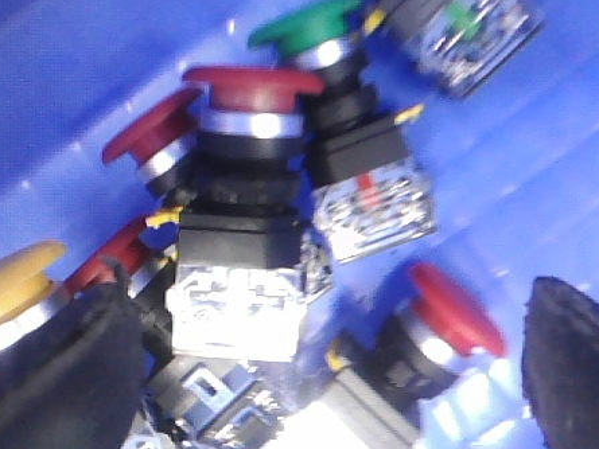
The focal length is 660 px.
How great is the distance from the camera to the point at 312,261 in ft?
0.671

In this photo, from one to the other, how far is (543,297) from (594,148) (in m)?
0.137

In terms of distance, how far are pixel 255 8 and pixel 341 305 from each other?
0.346ft

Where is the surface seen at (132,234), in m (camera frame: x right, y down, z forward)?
(-0.050, 0.003, 0.200)

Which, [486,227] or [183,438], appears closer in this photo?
[183,438]

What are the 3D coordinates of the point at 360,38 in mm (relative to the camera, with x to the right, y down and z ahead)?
(18, -57, 197)

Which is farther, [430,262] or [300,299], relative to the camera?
[430,262]

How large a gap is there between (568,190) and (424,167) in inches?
1.94

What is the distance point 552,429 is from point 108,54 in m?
0.182

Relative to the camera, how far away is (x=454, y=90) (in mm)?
197

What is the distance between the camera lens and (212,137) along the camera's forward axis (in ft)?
0.569

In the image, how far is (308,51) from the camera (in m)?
0.191

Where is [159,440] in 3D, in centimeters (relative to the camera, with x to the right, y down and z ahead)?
(-3.8, 5.9, 18.9)

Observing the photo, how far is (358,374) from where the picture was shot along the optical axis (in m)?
0.207

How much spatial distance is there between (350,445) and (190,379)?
53 mm

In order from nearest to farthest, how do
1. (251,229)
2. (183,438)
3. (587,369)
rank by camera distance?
(587,369), (251,229), (183,438)

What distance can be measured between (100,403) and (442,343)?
0.404 feet

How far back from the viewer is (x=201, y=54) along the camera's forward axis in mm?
221

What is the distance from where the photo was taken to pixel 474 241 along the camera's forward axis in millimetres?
224

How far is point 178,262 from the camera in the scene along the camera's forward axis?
17.8cm

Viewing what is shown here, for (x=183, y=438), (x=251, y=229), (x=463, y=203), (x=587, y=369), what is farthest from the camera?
(x=463, y=203)

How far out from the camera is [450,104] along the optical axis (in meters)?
0.220

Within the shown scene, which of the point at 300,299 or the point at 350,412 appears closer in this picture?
the point at 300,299
